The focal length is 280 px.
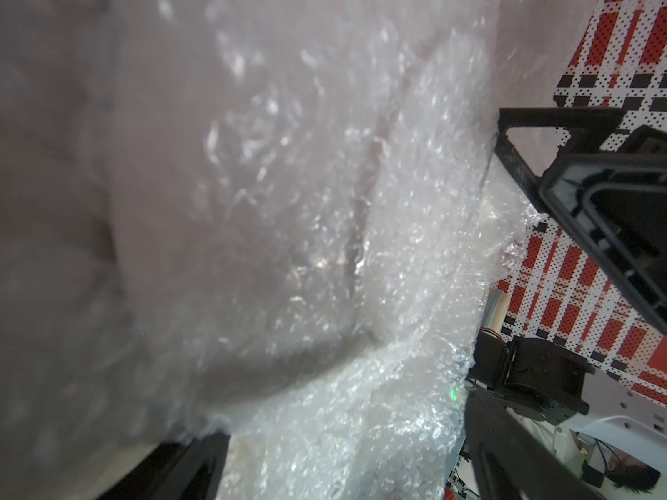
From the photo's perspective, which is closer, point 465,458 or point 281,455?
point 281,455

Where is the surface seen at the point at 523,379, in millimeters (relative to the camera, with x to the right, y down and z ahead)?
(223, 142, 320)

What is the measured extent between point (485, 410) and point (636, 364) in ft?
2.332

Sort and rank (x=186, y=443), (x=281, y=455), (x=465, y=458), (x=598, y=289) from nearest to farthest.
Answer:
(x=186, y=443) → (x=281, y=455) → (x=598, y=289) → (x=465, y=458)

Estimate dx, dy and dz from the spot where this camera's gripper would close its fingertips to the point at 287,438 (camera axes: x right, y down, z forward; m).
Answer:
(-0.024, 0.027, 0.028)

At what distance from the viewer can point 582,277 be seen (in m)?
0.534

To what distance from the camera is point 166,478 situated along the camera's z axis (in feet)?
0.211

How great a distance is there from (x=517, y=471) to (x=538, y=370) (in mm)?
334

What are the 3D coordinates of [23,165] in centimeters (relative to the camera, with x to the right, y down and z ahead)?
(-4.8, -1.2, 4.6)

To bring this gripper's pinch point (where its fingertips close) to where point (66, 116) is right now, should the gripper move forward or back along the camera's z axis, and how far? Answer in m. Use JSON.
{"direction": "back", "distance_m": 0.048}

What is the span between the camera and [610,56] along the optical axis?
43.8 cm

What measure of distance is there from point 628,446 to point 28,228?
0.472 metres

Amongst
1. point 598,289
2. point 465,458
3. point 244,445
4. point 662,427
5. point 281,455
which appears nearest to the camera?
point 244,445

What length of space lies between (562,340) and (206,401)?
0.747 metres

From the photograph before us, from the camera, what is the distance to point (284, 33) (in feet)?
0.171

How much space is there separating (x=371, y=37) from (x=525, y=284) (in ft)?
2.291

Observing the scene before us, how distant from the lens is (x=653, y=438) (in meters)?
0.270

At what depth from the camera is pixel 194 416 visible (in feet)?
0.264

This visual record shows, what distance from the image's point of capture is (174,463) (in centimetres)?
6.7

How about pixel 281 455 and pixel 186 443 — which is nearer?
pixel 186 443

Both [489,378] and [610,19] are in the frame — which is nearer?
[489,378]

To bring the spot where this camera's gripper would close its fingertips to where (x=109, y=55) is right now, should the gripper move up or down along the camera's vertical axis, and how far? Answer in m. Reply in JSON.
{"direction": "up", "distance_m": 0.080}

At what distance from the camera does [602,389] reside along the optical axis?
0.996 feet

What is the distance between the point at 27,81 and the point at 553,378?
17.10 inches

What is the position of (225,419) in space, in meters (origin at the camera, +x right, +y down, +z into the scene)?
(-0.034, 0.050, 0.091)

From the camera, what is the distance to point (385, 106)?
6.7 cm

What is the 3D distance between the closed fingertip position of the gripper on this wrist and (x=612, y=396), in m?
0.381
